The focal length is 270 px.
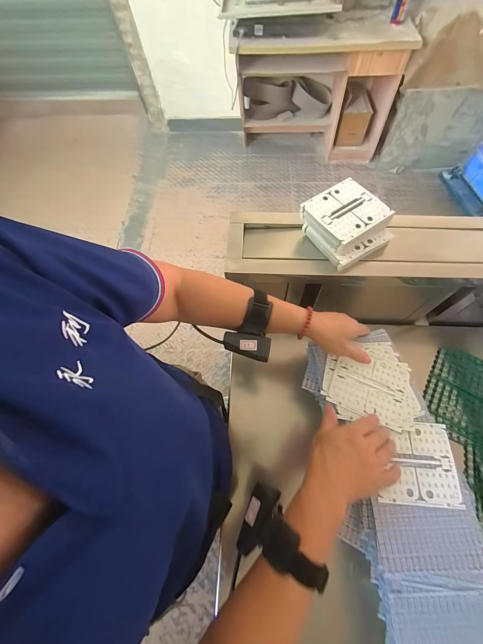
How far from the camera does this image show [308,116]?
1.758 meters

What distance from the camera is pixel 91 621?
0.194 m

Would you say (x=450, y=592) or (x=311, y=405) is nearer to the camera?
(x=450, y=592)

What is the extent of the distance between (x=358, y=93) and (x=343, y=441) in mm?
2129

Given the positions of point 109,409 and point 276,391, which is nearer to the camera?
point 109,409

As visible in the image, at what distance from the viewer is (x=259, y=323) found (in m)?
0.400

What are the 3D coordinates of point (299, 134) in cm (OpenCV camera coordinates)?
(45.8, -145.9, 195.6)

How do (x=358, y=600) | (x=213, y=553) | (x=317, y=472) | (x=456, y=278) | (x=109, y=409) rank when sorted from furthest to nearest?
(x=213, y=553)
(x=358, y=600)
(x=456, y=278)
(x=317, y=472)
(x=109, y=409)

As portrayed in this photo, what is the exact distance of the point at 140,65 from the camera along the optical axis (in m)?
1.788

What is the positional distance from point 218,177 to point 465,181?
1625 mm

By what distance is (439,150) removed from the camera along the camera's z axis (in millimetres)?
1684

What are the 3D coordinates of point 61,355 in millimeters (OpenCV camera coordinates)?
(-124, 21, 203)

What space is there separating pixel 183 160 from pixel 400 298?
6.877 feet

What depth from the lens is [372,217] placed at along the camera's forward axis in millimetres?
421

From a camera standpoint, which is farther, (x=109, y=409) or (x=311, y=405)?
(x=311, y=405)

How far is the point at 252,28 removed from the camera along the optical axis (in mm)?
1239

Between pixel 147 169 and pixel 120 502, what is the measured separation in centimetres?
236.4

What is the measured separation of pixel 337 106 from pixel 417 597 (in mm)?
2277

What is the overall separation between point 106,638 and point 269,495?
192 millimetres

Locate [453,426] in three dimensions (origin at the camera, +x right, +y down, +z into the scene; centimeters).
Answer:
(41.6, 19.9, 52.2)

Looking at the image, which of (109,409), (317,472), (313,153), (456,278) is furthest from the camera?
(313,153)

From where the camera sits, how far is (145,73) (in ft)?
5.996

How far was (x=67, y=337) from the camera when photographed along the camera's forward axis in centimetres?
21.2
